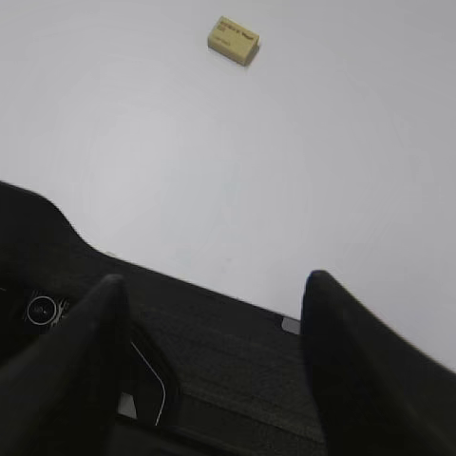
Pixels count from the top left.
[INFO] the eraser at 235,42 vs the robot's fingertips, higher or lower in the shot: Higher.
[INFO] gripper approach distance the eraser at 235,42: 25 cm.
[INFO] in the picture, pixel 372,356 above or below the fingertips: Below.
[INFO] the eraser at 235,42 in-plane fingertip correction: 2 cm right; 4 cm up.
